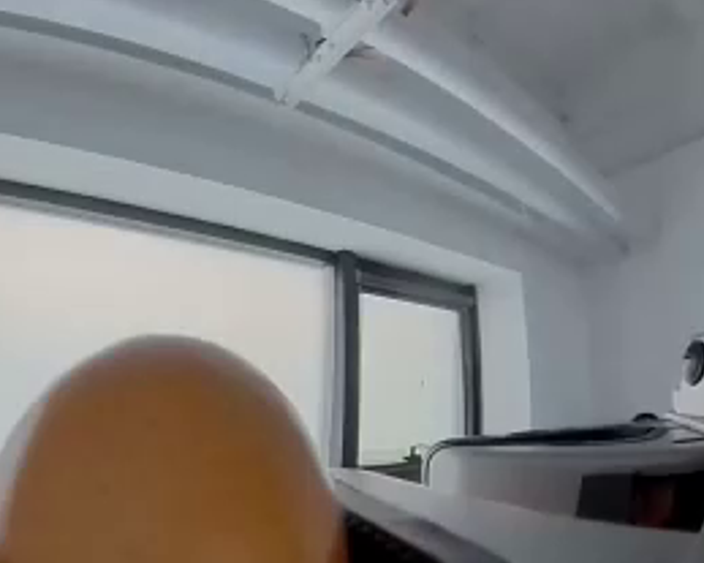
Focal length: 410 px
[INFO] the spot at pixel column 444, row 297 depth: 2.14 meters.
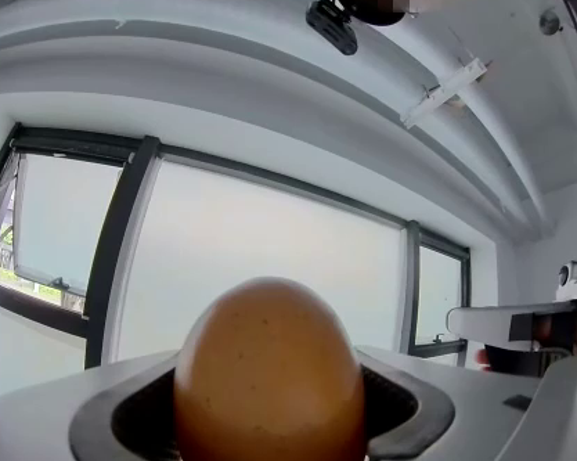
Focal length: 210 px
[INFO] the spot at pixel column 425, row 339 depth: 1.28 meters.
